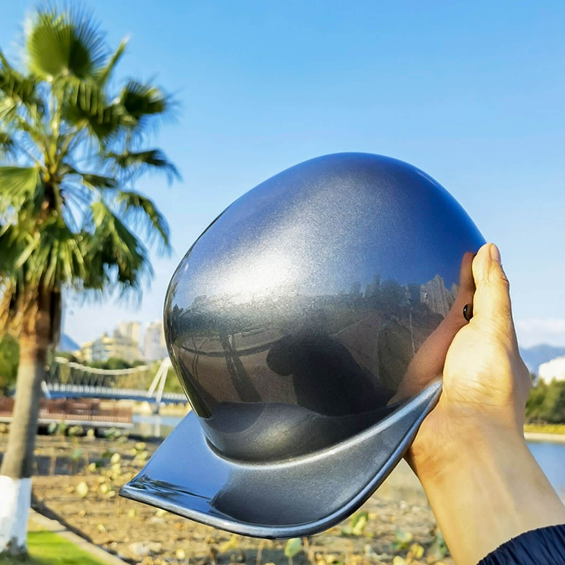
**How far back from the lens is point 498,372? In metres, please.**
Point 498,372 appears at a camera distance of 0.576 meters.

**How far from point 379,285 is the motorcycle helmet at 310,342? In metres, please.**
The distance of the motorcycle helmet at 310,342 from point 379,285 is about 0.054 meters.

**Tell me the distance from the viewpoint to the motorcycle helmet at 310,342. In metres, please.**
The motorcycle helmet at 310,342 sits 0.555 meters from the camera.

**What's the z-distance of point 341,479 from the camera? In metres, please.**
The scene depth at point 341,479 is 0.550 meters.

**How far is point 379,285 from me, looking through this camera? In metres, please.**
The camera sees point 379,285 at a depth of 0.562 meters.

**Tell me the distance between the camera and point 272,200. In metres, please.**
The distance from the camera to point 272,200 is 0.601 meters.

